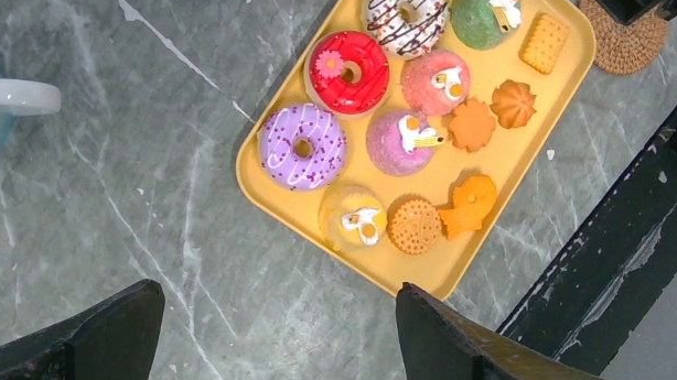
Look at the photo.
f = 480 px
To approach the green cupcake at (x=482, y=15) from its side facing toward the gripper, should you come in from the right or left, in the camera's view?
left
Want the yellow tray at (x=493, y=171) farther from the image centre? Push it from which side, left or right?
left
